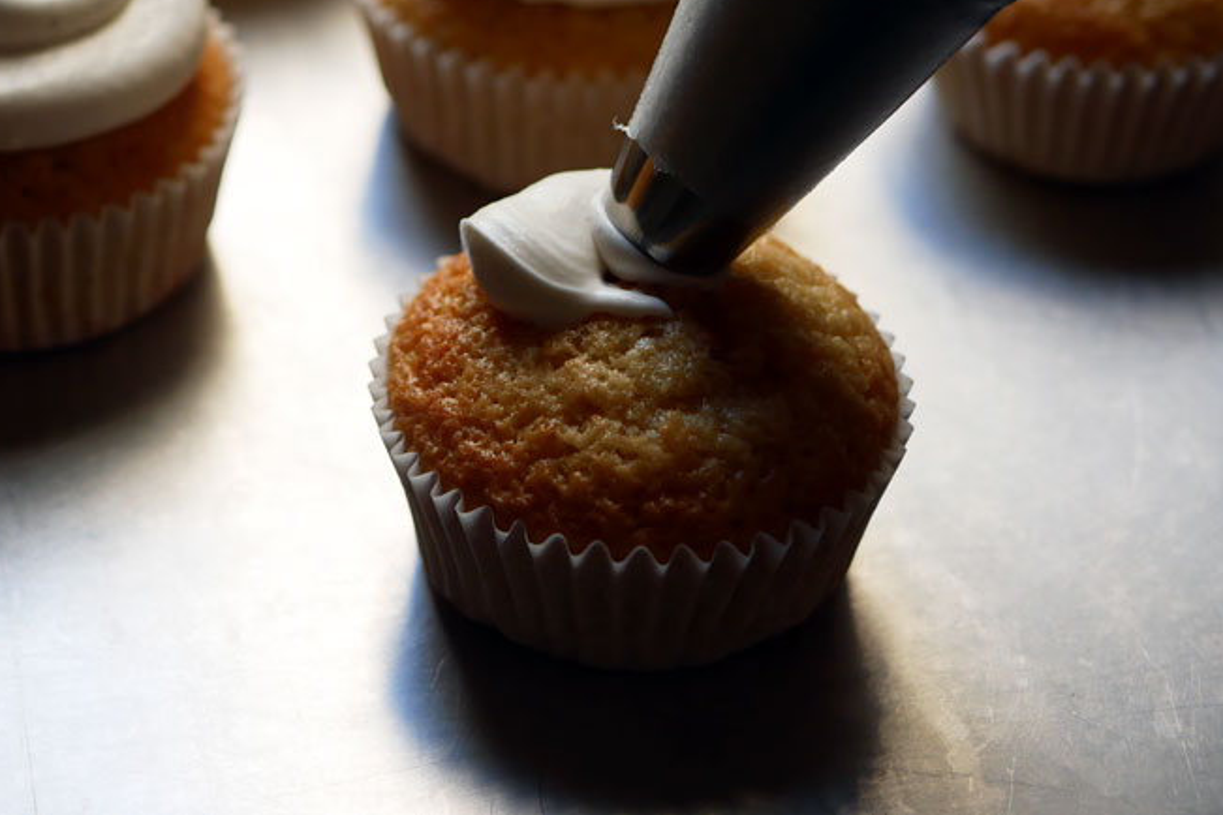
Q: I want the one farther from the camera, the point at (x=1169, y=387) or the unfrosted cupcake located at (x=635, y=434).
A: The point at (x=1169, y=387).
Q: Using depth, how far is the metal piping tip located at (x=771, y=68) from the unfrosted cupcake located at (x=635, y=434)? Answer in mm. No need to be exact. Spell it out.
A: Sixty-one millimetres.
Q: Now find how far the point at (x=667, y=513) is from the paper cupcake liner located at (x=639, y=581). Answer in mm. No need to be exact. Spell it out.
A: Ten millimetres.
